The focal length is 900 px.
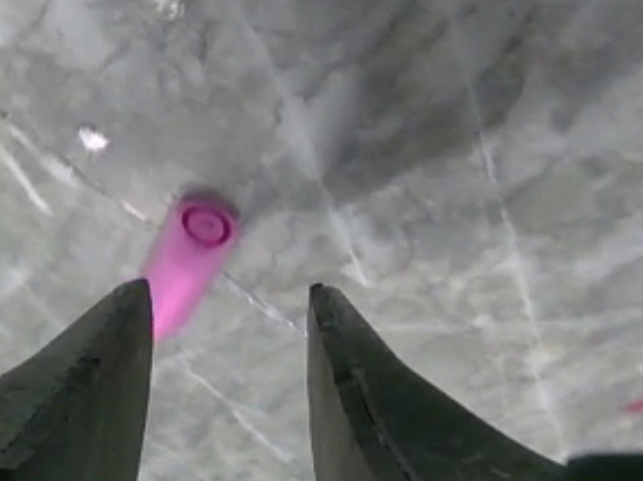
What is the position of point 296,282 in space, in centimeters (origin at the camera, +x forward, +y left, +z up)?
(17.8, 0.5, -0.8)

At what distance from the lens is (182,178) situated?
0.16 metres

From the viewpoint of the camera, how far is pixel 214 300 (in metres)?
0.18

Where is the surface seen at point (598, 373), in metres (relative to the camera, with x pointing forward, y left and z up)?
(0.193, -0.058, -0.028)

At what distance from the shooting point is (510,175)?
151 millimetres

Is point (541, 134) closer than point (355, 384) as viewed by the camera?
No

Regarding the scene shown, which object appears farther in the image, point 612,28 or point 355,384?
point 612,28

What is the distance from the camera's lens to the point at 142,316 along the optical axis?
14.5 cm

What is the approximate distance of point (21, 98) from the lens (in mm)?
146

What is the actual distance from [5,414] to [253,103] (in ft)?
0.23

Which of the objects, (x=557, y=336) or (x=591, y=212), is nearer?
(x=591, y=212)

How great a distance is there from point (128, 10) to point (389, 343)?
9.3 centimetres

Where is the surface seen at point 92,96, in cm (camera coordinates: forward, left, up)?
(14.4, 3.8, 2.4)

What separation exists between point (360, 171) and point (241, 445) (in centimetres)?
10.6

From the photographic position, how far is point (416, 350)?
0.19 metres

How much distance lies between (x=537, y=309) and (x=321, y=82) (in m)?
0.07

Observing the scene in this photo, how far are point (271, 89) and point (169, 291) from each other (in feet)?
0.17

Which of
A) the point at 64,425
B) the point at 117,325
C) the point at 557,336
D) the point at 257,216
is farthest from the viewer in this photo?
the point at 557,336

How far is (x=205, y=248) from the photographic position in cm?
16.8

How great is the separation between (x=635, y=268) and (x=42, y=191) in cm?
11.0

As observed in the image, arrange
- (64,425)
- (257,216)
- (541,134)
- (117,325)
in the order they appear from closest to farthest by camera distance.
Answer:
(64,425) → (117,325) → (541,134) → (257,216)

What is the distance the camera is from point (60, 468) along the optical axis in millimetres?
89

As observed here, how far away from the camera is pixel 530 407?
20.6 centimetres
